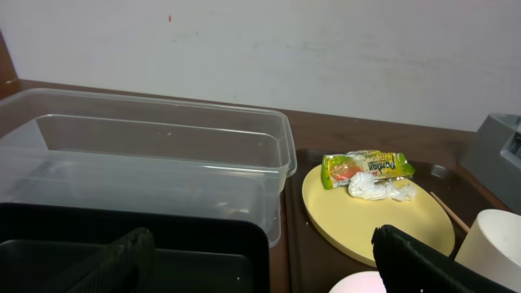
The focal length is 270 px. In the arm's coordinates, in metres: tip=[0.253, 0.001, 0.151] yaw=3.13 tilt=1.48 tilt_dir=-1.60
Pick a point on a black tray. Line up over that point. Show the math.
Black tray: pixel (212, 252)
Spot straight below the gripper: below the picture
Gap right in the picture ~ -0.027 m
Gap up in the picture ~ 0.112 m
Picture right, in the arm's axes = (cos(yaw), sin(yaw)) = (cos(3.13), sin(3.13)) = (-1.000, 0.012)
Picture up, in the arm's axes = (-sin(yaw), cos(yaw)) = (-0.012, -1.000)
Move = gap right * picture right + gap up * picture up = -0.027 * (-1.000, 0.012) + 0.112 * (-0.012, -1.000) = (0.026, -0.112) m
New position = tip + move = (0.253, 0.001) + (0.026, -0.112) = (0.279, -0.111) m
Distance to move = sqrt(0.026**2 + (-0.112)**2) = 0.115 m
Already lined up (within 0.02 m)? 0.115 >= 0.02, so no
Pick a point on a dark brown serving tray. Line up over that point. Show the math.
Dark brown serving tray: pixel (321, 264)
Spot straight below the gripper: below the picture
Gap right in the picture ~ 0.085 m
Gap up in the picture ~ 0.106 m
Picture right, in the arm's axes = (cos(yaw), sin(yaw)) = (cos(3.13), sin(3.13)) = (-1.000, 0.012)
Picture up, in the arm's axes = (-sin(yaw), cos(yaw)) = (-0.012, -1.000)
Move = gap right * picture right + gap up * picture up = 0.085 * (-1.000, 0.012) + 0.106 * (-0.012, -1.000) = (-0.086, -0.105) m
New position = tip + move = (0.253, 0.001) + (-0.086, -0.105) = (0.167, -0.104) m
Distance to move = sqrt((-0.086)**2 + (-0.105)**2) = 0.136 m
Already lined up (within 0.02 m)? 0.136 >= 0.02, so no
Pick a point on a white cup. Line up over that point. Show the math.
White cup: pixel (489, 253)
Spot straight below the gripper: below the picture
Gap right in the picture ~ 0.202 m
Gap up in the picture ~ 0.075 m
Picture right, in the arm's axes = (cos(yaw), sin(yaw)) = (cos(3.13), sin(3.13)) = (-1.000, 0.012)
Picture up, in the arm's axes = (-sin(yaw), cos(yaw)) = (-0.012, -1.000)
Move = gap right * picture right + gap up * picture up = 0.202 * (-1.000, 0.012) + 0.075 * (-0.012, -1.000) = (-0.203, -0.073) m
New position = tip + move = (0.253, 0.001) + (-0.203, -0.073) = (0.050, -0.072) m
Distance to move = sqrt((-0.203)**2 + (-0.073)**2) = 0.216 m
Already lined up (within 0.02 m)? 0.216 >= 0.02, so no
